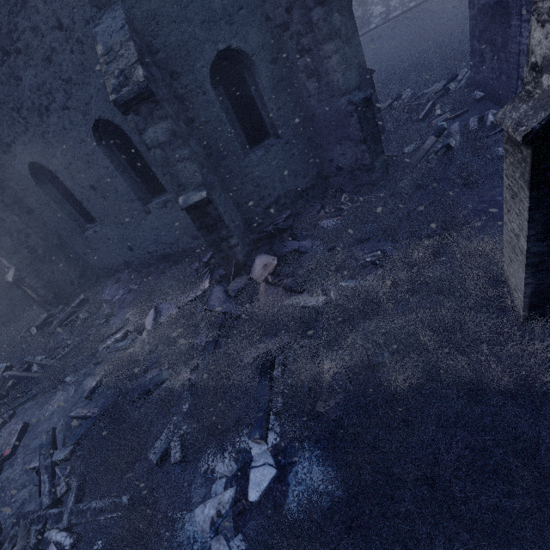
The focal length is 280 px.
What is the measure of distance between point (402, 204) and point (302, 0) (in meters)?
4.10

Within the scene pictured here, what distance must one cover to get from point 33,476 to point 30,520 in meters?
1.06

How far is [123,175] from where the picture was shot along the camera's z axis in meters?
6.71

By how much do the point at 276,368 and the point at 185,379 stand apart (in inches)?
56.4

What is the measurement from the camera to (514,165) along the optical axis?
228cm

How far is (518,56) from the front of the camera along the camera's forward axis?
4.57m

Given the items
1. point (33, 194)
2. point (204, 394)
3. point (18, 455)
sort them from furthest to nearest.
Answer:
point (33, 194) > point (18, 455) > point (204, 394)

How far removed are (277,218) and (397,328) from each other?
446 centimetres

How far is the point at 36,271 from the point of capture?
8.23 meters

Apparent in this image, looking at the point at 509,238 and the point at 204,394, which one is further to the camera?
the point at 204,394

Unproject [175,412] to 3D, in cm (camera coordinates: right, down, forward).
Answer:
(-151, 209, 417)

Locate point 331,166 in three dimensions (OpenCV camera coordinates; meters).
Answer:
(1.42, -2.75, 6.95)

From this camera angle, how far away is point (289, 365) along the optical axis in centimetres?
387

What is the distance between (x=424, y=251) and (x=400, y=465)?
3.14m

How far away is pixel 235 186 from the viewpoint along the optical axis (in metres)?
6.51

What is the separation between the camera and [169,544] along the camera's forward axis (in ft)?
9.36

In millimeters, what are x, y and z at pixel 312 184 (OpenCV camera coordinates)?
(975, -2366, 7176)

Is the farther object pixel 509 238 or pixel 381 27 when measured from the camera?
pixel 381 27

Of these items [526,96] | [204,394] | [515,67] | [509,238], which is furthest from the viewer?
[515,67]

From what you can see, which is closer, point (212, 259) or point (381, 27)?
point (212, 259)

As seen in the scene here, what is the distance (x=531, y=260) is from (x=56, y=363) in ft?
28.4

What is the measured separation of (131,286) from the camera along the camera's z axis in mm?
8719

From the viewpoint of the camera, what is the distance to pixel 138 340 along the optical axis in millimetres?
6238
